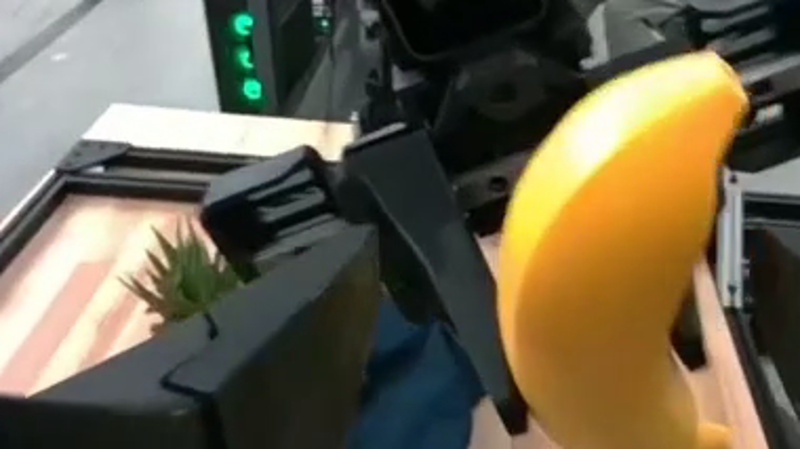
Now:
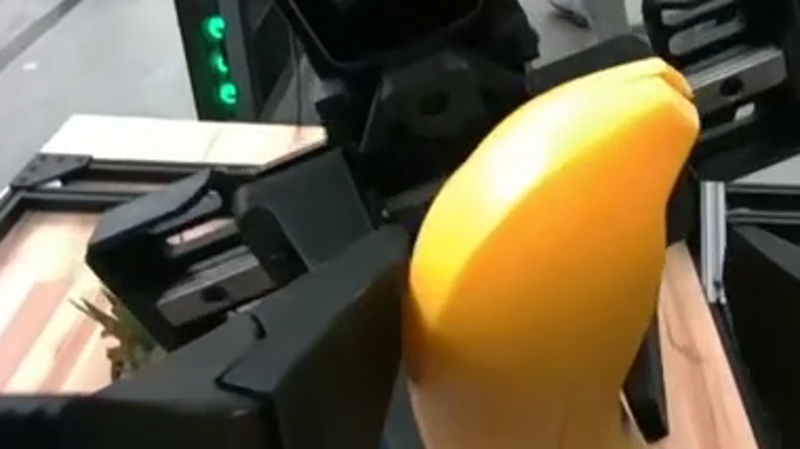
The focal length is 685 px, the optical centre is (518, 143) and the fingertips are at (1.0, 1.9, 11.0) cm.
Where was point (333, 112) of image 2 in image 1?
[412, 100]
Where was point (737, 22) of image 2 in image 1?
[769, 31]
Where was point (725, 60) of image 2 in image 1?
[757, 63]
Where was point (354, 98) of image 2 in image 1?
[431, 87]
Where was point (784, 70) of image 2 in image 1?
out of view
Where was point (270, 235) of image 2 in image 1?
[362, 201]
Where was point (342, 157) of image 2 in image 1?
[426, 136]
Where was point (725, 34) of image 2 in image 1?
[758, 41]
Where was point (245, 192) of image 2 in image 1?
[342, 164]
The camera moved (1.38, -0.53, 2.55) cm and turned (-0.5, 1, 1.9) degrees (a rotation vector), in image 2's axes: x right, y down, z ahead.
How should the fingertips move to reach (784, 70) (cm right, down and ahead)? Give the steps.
Same point in image 1: out of view, so can't triangulate
Depth by eye ~ 17.8 cm
Right of the camera = (x - centre x) * depth / focal length = (784 - 518) * 17.8 / 685 = 6.9 cm
Down from the camera = (y - centre y) * depth / focal length = (70 - 143) * 17.8 / 685 = -1.9 cm
Offset = (right, down, depth) - fingertips = (6.9, -1.9, 17.8) - (1.0, 1.9, 11.0) = (5.9, -3.8, 6.8) cm
Is that point where the fingertips would close? no
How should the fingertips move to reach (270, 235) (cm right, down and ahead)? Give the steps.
Same point in image 1: (362, 201)
Lens distortion: small
Without the rotation = (362, 201) rotated by (0.5, -1, -1.9) degrees = (351, 201)
Parallax in x = 351 - 270 = 81 px
Pixels from centre = 351 - 518 = -167 px
Depth = (focal length * move right - pixels from centre * move ahead) / parallax = (685 * 1.38 - (-167) * 2.55) / 81 = (945.3 - (-425.85)) / 81 = 1371.15 / 81 = 16.9 cm
Right of the camera = (x - centre x) * depth / focal length = (270 - 518) * 16.9 / 685 = -6.1 cm
Down from the camera = (y - centre y) * depth / focal length = (235 - 143) * 16.9 / 685 = 2.3 cm
Offset = (right, down, depth) - fingertips = (-6.1, 2.3, 16.9) - (1.0, 1.9, 11.0) = (-7.1, 0.4, 5.9) cm
Is that point where the fingertips would close? no
